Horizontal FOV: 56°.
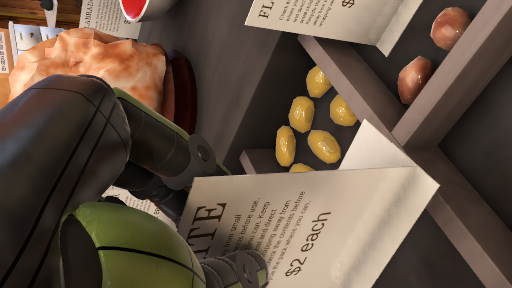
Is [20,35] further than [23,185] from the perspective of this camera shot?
Yes

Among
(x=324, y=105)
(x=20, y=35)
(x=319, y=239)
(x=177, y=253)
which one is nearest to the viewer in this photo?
(x=177, y=253)

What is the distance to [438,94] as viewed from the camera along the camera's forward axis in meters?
0.244

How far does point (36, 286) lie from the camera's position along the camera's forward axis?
0.256 ft

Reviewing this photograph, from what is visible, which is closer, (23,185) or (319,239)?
(23,185)

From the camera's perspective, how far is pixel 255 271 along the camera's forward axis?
6.77 inches

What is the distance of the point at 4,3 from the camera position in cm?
361.1

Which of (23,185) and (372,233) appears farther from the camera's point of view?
(372,233)

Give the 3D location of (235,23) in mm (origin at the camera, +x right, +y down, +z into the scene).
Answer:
(-17, -97, 386)

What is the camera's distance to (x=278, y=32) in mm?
334

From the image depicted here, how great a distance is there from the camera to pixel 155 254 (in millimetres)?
103

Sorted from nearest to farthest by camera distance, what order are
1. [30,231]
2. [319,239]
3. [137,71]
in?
[30,231] < [319,239] < [137,71]

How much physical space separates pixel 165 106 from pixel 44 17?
3.644m

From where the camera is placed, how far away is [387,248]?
227 mm

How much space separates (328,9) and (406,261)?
16.4 centimetres

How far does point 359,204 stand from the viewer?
209mm

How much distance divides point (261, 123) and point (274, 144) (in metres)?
0.036

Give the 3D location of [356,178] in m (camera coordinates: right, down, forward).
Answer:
(0.041, 0.014, 0.195)

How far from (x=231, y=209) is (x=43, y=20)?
3920 mm

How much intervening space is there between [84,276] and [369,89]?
241 mm

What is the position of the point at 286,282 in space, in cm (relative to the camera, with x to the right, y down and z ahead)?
(1.4, 6.5, 22.3)

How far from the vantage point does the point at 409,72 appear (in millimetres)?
277

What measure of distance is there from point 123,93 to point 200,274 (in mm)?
60
